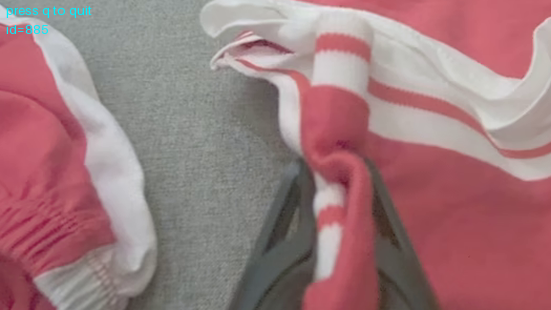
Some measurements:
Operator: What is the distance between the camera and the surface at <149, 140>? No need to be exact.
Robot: The camera is separated from the surface at <149, 140> by 8 inches.
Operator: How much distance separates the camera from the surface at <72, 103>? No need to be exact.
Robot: The surface at <72, 103> sits 7 inches from the camera.
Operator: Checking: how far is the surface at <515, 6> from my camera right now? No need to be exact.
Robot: From the lens, the surface at <515, 6> is about 10 inches away.
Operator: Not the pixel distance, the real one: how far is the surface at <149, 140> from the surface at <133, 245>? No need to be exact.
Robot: The Euclidean distance from the surface at <149, 140> to the surface at <133, 245> measures 2 inches.
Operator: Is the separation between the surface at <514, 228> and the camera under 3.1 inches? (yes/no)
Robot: No.
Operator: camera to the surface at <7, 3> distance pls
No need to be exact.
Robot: Seen from the camera, the surface at <7, 3> lies at a depth of 12 inches.
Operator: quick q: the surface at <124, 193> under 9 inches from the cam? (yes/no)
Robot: Yes.
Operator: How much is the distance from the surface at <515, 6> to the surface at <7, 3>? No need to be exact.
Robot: The distance of the surface at <515, 6> from the surface at <7, 3> is about 11 inches.
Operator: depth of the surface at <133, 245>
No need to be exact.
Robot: From the viewpoint of this photo, the surface at <133, 245> is 6 inches away.
